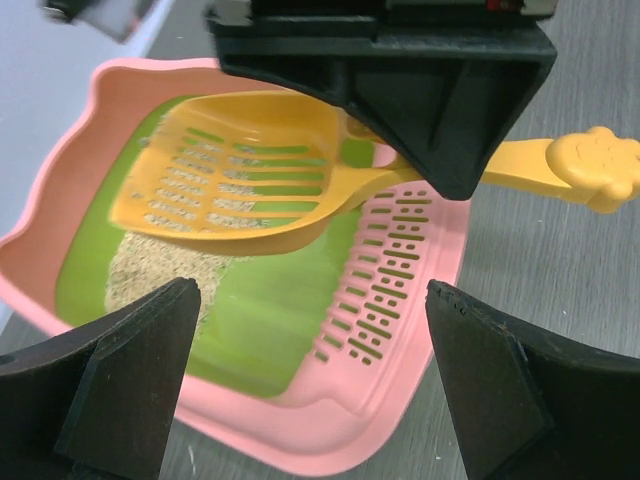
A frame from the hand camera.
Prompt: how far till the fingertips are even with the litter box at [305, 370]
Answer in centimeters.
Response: around 1.8 centimeters

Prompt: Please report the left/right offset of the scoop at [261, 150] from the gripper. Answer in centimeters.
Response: left: 3.1 centimeters

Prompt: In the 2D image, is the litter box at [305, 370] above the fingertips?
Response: no

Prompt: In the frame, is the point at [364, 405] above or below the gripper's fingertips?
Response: below

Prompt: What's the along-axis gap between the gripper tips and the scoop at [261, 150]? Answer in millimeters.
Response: around 109 millimeters

